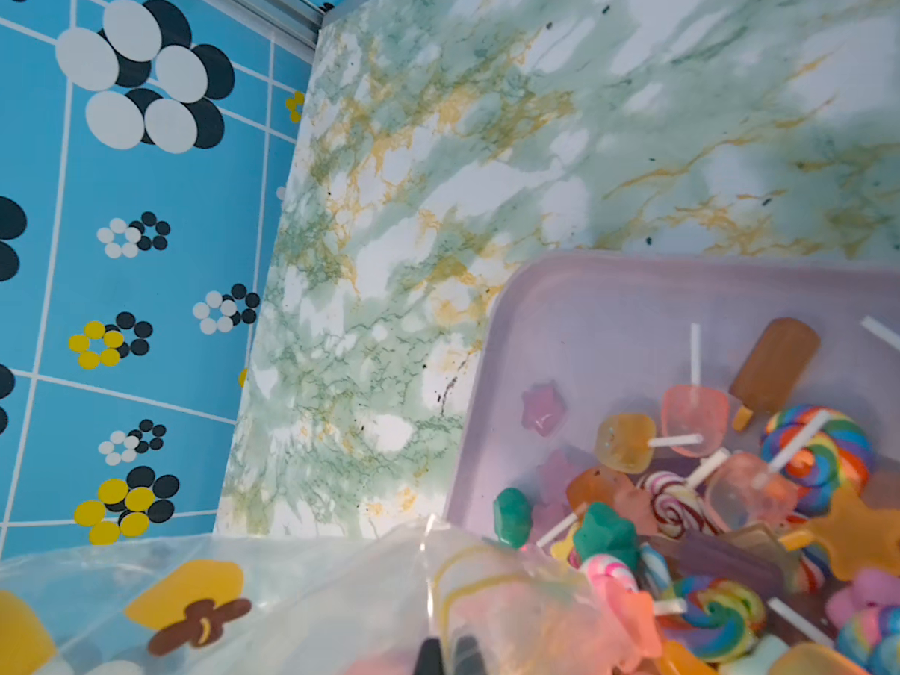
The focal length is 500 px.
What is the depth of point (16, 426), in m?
0.479
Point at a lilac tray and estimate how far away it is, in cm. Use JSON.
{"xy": [595, 314], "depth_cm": 21.1}
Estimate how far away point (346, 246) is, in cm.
38.0
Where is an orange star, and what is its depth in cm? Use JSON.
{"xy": [860, 535], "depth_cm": 12.9}
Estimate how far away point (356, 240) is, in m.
0.370
